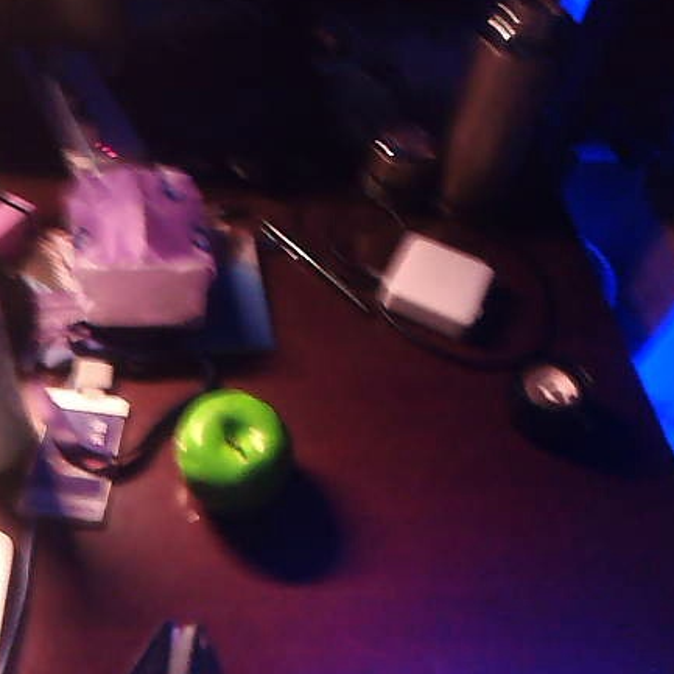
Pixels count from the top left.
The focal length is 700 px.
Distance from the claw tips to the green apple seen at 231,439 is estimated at 37.8 centimeters.
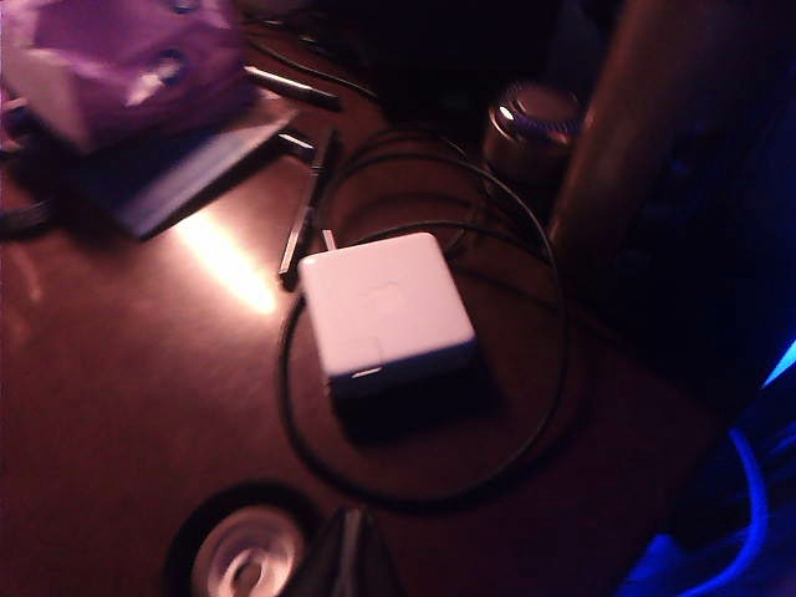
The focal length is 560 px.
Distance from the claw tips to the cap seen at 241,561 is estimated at 13.9 centimeters.
